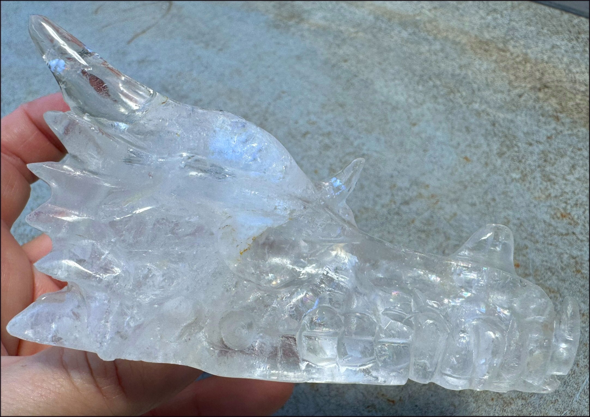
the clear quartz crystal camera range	0.194 meters.
